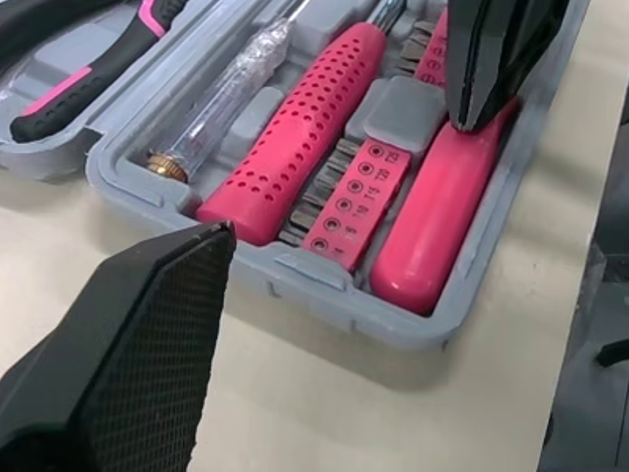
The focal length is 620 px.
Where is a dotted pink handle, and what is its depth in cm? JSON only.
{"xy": [256, 199], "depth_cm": 17.9}
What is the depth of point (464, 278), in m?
0.17
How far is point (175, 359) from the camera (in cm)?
7.7
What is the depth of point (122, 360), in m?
0.06
